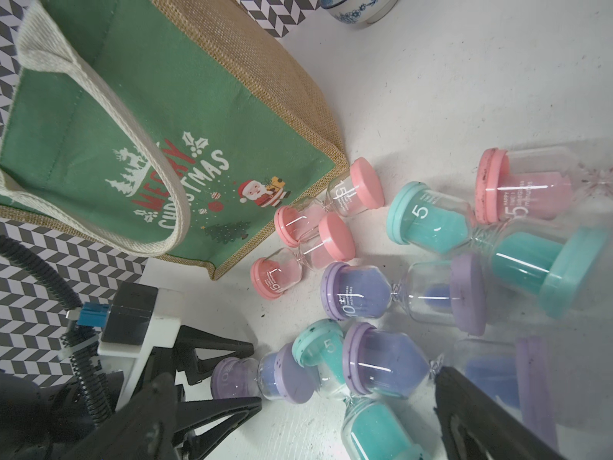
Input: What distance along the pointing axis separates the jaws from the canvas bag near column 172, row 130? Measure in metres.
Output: 0.165 metres.
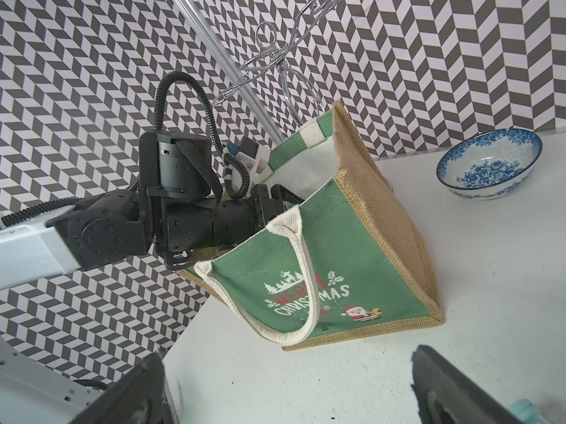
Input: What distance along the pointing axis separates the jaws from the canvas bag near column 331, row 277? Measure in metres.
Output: 0.162 metres.
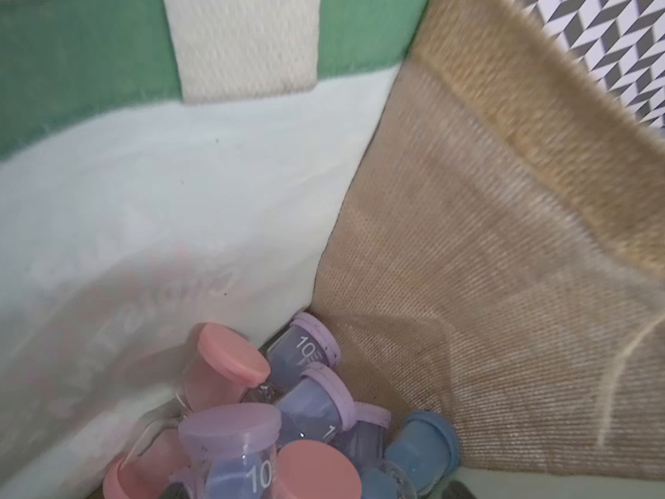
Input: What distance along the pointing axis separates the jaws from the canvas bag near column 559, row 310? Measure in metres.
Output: 0.056 metres.
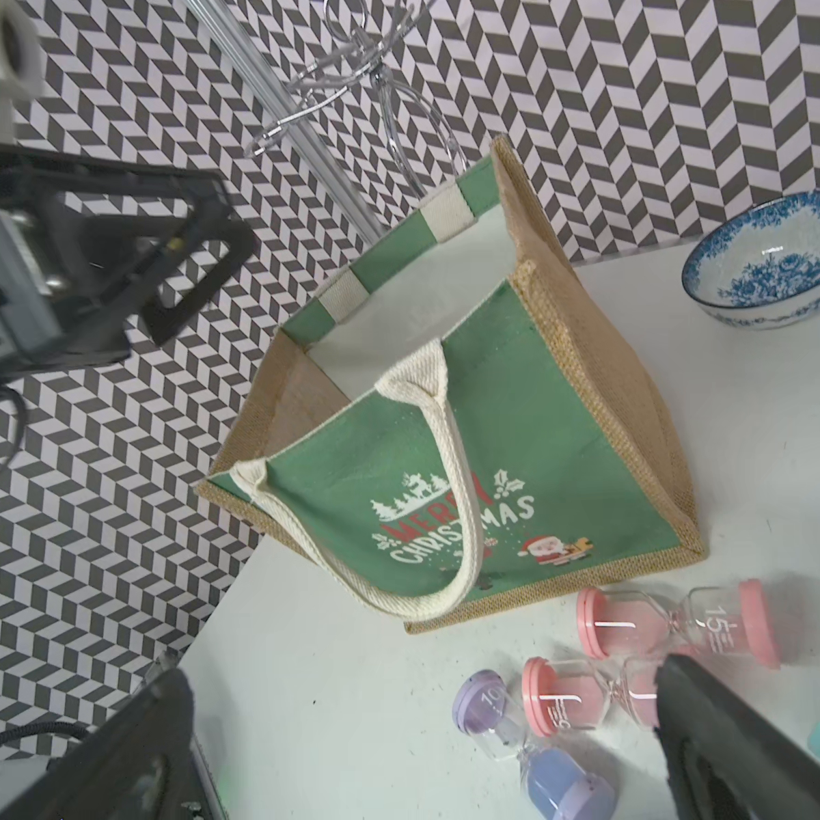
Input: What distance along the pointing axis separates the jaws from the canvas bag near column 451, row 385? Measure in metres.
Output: 0.148 metres.
